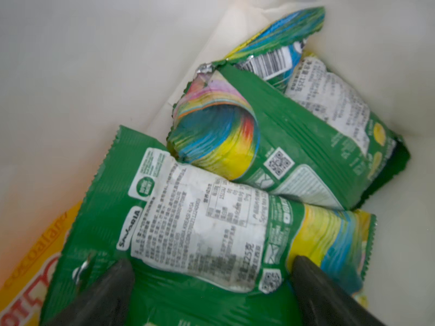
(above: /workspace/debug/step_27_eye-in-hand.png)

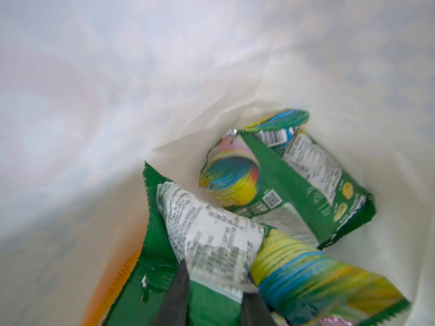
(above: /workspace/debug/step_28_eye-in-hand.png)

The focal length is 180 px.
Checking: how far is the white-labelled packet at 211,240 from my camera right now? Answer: Its depth is about 7.5 cm.
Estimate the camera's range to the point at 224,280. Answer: About 6.6 cm.
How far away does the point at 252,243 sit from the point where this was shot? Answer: It's 7.6 cm away.
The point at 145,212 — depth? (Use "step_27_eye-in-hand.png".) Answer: Looks like 8.6 cm.
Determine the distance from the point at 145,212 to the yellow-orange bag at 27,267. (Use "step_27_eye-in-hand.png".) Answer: Somewhere around 8.5 cm.
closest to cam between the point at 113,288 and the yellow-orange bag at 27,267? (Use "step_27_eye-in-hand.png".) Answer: Going with the point at 113,288.
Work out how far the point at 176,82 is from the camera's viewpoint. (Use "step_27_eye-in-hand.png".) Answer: That's 13.3 cm.
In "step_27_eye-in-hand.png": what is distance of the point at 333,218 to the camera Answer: Maybe 10.0 cm.
